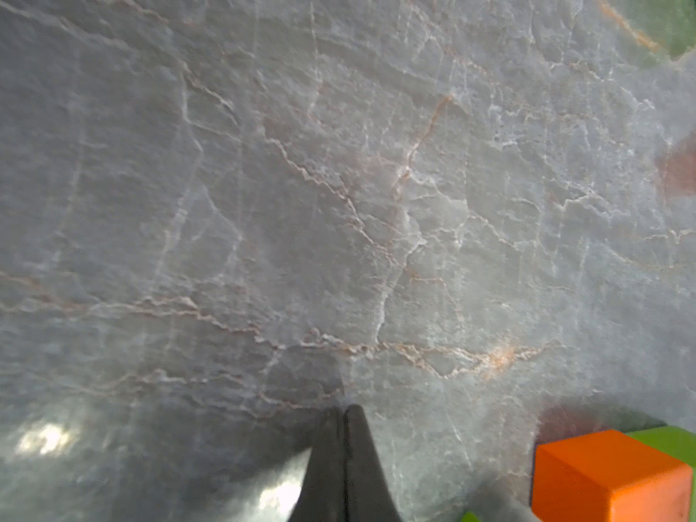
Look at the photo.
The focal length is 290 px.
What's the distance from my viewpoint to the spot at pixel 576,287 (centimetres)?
Looks like 14.7 centimetres.
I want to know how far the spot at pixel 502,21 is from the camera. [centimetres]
Somewhere near 12.2 centimetres.
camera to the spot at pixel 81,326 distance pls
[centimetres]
The depth is 7.1 centimetres.
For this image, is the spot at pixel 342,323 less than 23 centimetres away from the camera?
yes
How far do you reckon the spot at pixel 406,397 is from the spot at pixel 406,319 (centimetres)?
2.7 centimetres
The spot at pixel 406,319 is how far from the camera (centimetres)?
The depth is 10.9 centimetres.
